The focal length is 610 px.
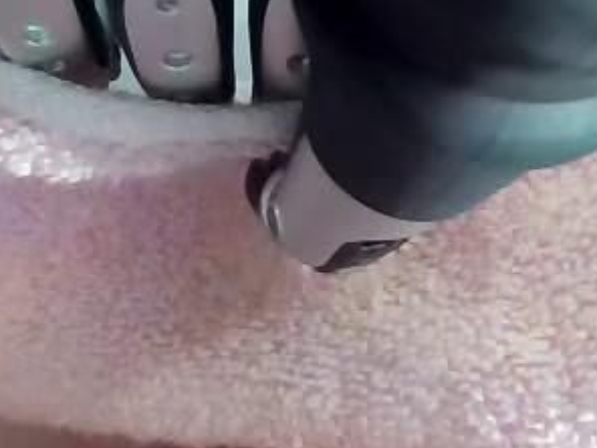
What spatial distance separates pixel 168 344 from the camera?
0.12m

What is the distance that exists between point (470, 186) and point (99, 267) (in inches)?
2.97

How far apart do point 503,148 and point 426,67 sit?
0.048 feet

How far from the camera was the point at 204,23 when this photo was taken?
10.4cm

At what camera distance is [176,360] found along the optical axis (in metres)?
0.12

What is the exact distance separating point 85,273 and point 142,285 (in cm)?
1.2

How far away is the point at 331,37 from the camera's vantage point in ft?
0.23

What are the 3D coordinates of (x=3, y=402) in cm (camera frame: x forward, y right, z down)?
(13.1, -5.9, 3.5)

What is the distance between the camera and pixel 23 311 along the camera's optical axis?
0.416 feet

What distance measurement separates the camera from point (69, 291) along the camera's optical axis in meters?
0.12

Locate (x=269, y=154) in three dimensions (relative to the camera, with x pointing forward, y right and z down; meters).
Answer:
(0.110, -0.005, -0.013)

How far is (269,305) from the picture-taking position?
115 mm

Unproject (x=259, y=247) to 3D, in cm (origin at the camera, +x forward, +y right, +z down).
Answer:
(11.7, -0.7, 0.4)

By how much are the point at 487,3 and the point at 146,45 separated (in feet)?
0.22

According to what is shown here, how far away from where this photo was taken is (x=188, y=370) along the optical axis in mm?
117

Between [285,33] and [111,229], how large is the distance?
0.05 metres

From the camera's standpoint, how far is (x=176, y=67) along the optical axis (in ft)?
0.36
